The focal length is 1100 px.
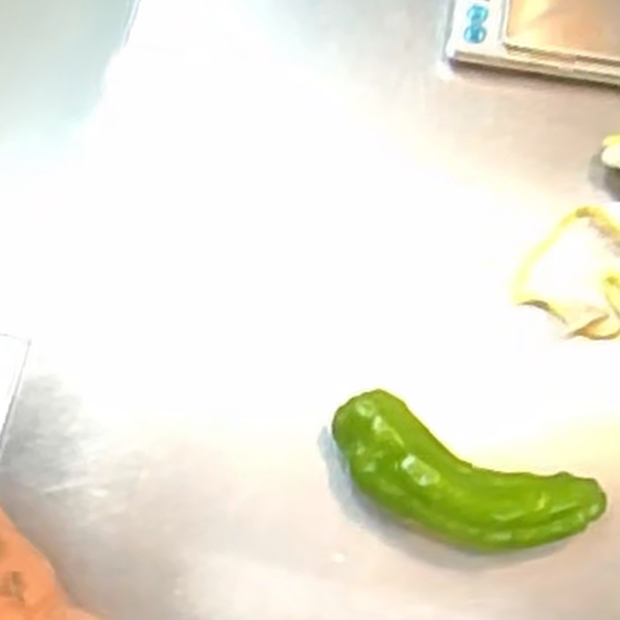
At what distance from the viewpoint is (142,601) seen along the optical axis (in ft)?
1.661

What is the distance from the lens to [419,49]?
0.614 m

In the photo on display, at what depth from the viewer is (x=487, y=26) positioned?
58.9 cm

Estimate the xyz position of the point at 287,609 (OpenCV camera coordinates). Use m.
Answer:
(-0.011, 0.142, 0.515)

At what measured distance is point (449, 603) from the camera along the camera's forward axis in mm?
521

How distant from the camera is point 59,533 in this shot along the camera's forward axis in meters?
0.515

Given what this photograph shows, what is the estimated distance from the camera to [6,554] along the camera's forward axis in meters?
0.414

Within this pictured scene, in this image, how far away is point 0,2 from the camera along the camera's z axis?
61.14 inches

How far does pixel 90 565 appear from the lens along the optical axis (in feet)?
1.673

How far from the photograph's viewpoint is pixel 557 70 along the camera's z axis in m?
0.590
